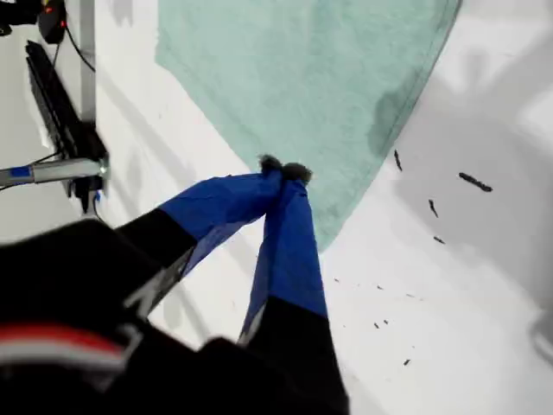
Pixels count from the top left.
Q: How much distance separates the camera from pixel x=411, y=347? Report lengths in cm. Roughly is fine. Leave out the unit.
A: 25
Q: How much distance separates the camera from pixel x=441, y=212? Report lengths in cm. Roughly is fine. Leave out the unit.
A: 21
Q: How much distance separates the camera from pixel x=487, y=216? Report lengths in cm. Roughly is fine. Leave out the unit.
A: 20
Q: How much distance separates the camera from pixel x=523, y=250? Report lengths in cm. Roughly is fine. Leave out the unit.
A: 19
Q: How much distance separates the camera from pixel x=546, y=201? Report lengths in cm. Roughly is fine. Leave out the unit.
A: 18
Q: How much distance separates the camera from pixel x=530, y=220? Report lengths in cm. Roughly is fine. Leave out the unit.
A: 18
